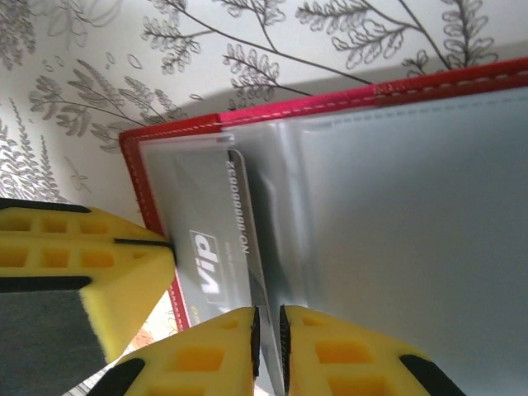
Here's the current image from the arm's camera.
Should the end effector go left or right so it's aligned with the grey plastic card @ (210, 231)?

left

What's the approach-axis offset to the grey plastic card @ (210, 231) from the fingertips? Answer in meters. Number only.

0.024

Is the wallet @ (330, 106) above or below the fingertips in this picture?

above

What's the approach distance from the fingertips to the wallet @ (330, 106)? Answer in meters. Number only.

0.011

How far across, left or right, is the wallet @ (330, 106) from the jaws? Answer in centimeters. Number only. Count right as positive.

1.4

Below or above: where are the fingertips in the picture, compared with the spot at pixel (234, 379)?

above

